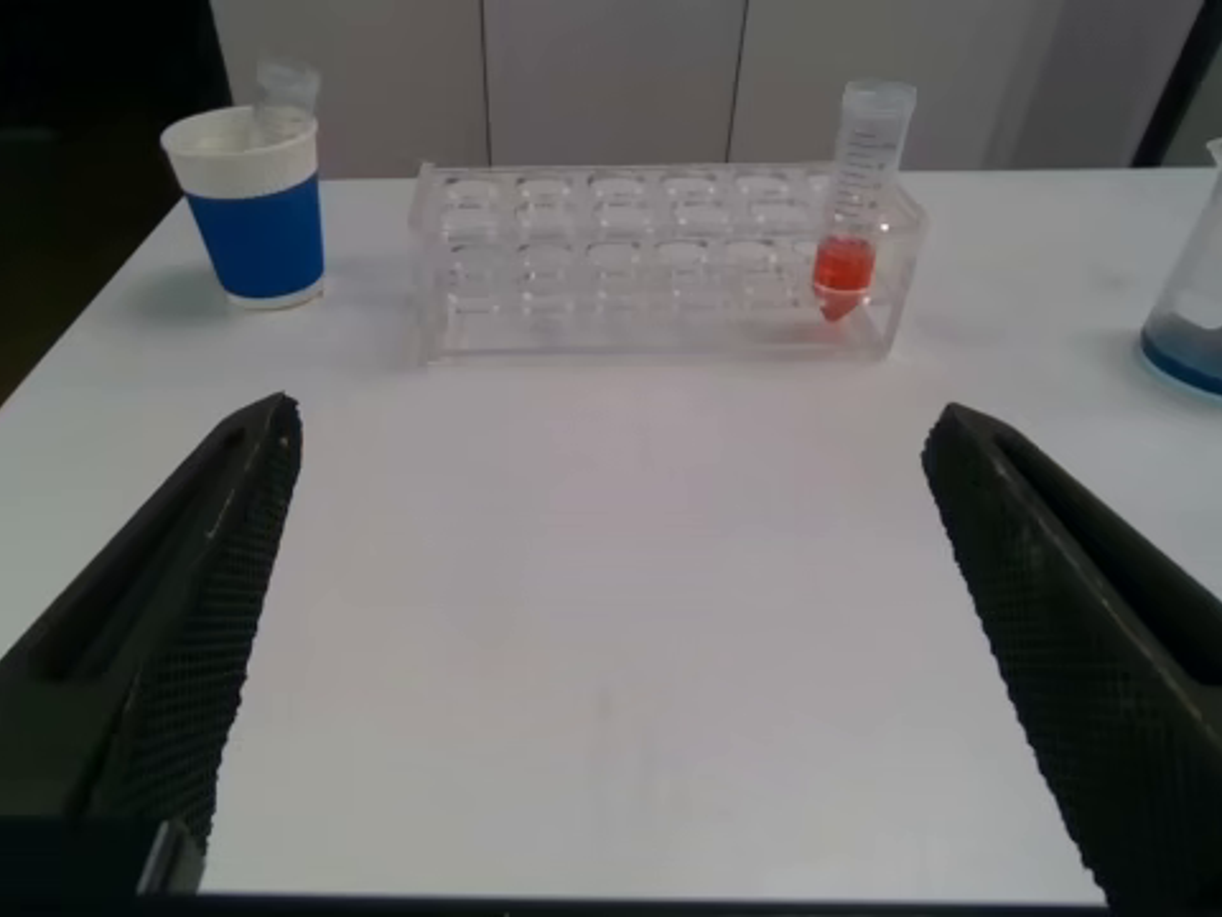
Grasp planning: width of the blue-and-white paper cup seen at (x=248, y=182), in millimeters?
62 millimeters
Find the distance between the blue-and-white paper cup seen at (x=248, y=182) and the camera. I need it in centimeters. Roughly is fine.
41 centimeters
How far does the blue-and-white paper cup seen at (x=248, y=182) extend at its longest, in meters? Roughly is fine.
0.11 meters
